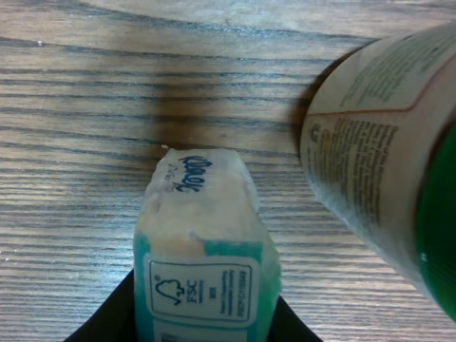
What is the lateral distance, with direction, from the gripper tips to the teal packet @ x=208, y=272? right: 0.5 cm
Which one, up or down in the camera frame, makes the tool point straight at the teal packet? up
